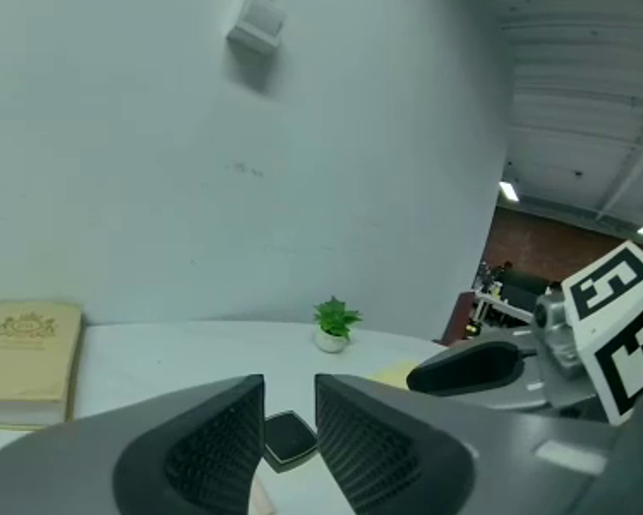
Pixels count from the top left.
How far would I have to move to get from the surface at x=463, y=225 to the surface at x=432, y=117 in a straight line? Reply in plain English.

The distance is about 68.8 cm.

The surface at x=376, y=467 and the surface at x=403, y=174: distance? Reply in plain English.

Close to 83.7 cm.

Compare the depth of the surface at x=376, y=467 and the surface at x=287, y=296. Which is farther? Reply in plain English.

The surface at x=287, y=296 is further away.

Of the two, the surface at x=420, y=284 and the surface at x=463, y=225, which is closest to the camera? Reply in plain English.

The surface at x=420, y=284, it seems.

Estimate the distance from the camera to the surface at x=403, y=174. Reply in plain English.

Around 79.8 cm.

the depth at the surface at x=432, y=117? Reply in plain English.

The depth is 83.0 cm.

